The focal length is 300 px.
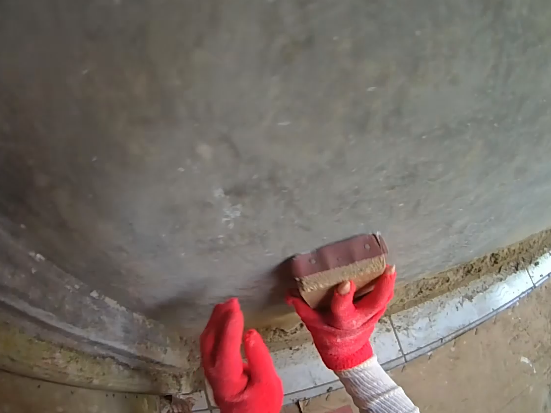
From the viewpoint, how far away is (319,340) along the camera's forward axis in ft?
1.121

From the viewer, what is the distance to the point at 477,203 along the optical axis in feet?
0.993

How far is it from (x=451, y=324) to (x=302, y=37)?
0.626 m

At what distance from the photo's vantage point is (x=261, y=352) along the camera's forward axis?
10.18 inches

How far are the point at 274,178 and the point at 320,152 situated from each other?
0.035 meters

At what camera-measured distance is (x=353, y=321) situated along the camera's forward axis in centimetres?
31.5

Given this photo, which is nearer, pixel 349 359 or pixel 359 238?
pixel 359 238

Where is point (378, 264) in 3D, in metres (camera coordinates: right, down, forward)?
(0.100, 0.056, 0.279)

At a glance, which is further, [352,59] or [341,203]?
[341,203]

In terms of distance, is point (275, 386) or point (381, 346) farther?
point (381, 346)

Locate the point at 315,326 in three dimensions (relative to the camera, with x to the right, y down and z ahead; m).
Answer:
(0.047, 0.140, 0.332)

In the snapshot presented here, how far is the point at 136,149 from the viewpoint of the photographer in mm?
155

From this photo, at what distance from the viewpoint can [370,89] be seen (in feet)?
0.511

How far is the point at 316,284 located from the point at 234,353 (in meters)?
0.102

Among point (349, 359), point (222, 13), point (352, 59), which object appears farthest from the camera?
point (349, 359)

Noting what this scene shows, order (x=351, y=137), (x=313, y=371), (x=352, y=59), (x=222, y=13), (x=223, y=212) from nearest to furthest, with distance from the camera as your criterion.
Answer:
(x=222, y=13), (x=352, y=59), (x=351, y=137), (x=223, y=212), (x=313, y=371)

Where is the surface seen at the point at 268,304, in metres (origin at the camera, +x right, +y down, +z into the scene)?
(-0.010, 0.142, 0.424)

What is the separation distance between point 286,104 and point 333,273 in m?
0.184

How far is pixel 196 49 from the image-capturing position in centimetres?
11.8

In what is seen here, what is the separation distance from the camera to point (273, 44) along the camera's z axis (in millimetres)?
125

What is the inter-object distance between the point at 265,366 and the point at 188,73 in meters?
0.249

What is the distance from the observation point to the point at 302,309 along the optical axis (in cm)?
34.4

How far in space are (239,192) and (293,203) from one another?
0.152 ft
